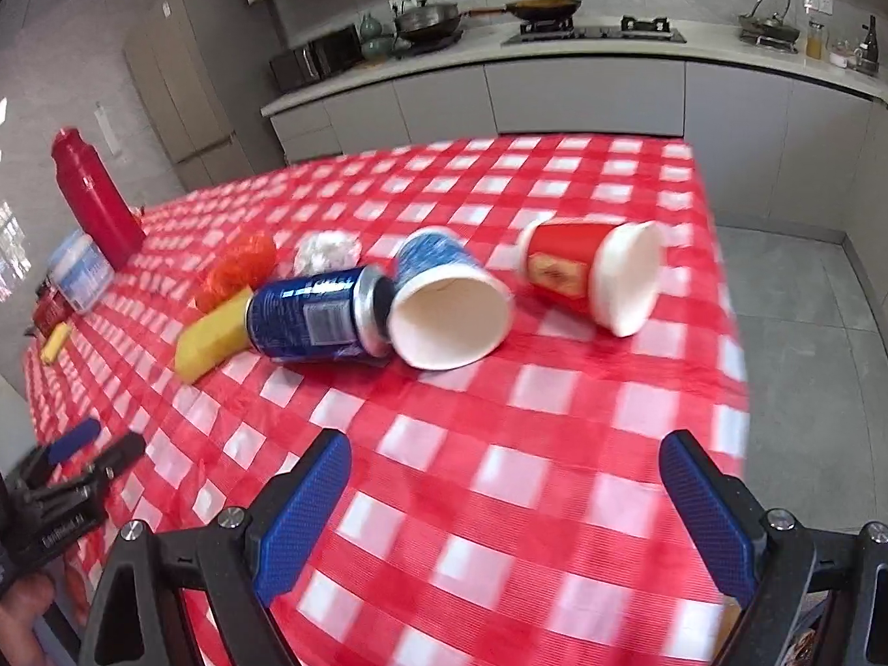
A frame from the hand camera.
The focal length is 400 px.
Q1. By the rule that equal-sized things look smaller with distance, which of two equal-sized objects at these positions would seem smallest, the tipped red paper cup at 591,276 or the orange plastic wad?
A1. the orange plastic wad

Q2. Suppose the tipped blue paper cup at 448,309 stays put and the orange plastic wad gets nudged away from it. Seen from the camera, does the orange plastic wad slide right or left?
A2. left

Q3. After a 180-degree roll of the camera about its lens axis, is the tipped red paper cup at 591,276 pictured to the right or left of the tipped blue paper cup at 448,309?
A3. left

Q4. To keep a tool well away from the tipped red paper cup at 591,276, on which side of the yellow sponge should it wait, left or right in the image?
A4. left

Q5. To focus on the orange plastic wad instead of the tipped red paper cup at 591,276, should a photographer set the lens farther or nearer?
A5. farther

